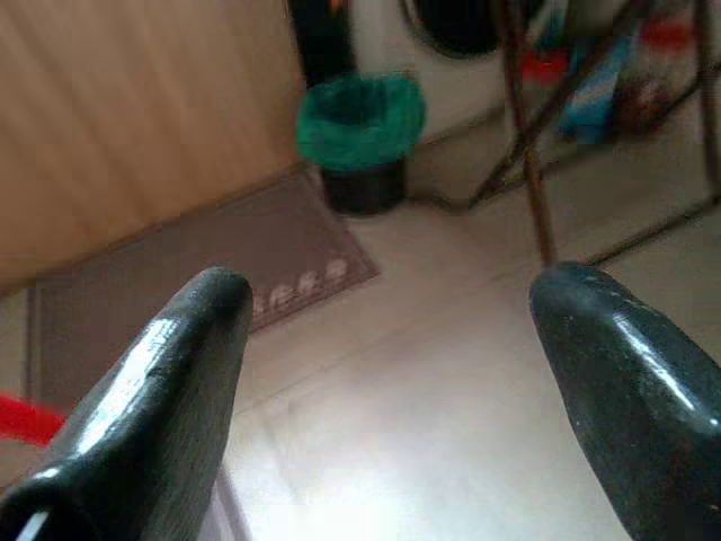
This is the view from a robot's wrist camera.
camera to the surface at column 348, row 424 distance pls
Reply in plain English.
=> Approximately 81.8 cm.
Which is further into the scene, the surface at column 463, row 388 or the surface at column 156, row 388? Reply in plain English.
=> It would be the surface at column 463, row 388.
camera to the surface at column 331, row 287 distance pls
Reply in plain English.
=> Somewhere near 101.5 cm.
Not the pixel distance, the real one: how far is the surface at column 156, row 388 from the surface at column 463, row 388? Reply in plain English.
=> approx 82.0 cm
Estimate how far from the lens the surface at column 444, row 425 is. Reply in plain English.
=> Maybe 79.4 cm.
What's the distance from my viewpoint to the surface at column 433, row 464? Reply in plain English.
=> 75.8 cm or so.
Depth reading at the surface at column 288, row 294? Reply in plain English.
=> 102.0 cm, roughly.
